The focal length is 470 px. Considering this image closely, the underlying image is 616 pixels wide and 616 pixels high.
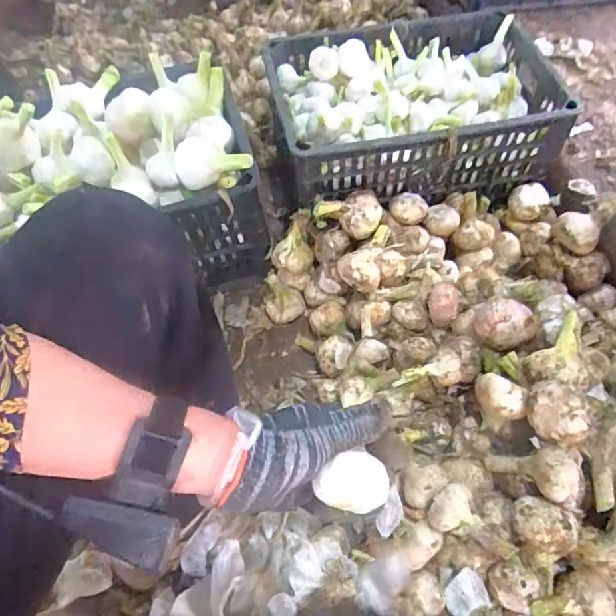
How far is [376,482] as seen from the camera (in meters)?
0.319

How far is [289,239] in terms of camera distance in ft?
2.359

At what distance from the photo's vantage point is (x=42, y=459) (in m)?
0.276

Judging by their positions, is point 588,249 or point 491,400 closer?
point 491,400

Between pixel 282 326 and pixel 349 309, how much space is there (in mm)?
112

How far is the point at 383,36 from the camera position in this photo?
82.3 centimetres

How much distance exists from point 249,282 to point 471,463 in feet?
1.402

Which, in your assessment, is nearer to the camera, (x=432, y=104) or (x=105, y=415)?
(x=105, y=415)

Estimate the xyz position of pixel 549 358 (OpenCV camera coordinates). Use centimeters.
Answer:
(26.7, 5.6, 51.6)

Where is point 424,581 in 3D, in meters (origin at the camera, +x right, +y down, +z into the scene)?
(0.124, 0.290, 0.495)

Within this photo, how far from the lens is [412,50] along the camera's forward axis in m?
0.850

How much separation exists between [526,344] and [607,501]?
0.617 feet

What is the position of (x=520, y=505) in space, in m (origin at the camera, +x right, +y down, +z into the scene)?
(0.221, 0.205, 0.484)

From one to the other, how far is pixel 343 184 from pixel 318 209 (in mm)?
81

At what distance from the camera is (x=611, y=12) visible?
3.283 ft

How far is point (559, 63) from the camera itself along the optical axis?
0.911m

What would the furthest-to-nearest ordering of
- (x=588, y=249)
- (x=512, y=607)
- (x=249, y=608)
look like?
(x=588, y=249)
(x=249, y=608)
(x=512, y=607)

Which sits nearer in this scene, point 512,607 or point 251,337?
point 512,607

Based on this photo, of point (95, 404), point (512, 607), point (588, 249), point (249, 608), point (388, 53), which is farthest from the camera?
point (388, 53)

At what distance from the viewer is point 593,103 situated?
0.855 metres

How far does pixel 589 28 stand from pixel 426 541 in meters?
1.053

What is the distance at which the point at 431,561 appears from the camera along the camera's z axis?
51.7 cm

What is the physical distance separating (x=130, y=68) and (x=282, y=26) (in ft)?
1.259
